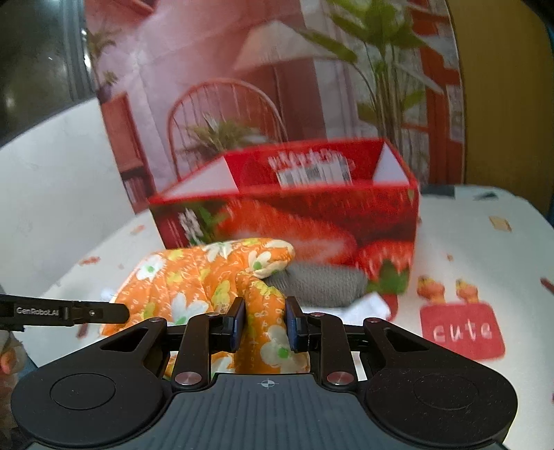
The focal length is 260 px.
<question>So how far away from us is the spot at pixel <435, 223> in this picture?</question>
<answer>36.4 cm.</answer>
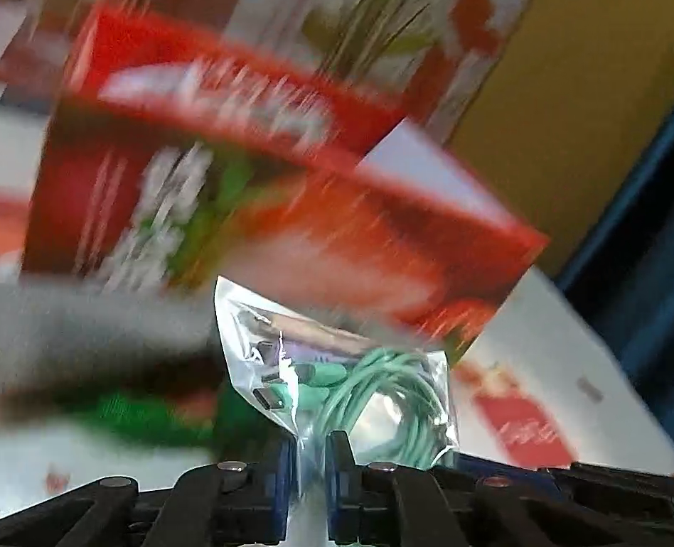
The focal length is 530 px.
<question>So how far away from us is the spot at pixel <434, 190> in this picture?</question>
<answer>43.1 cm.</answer>
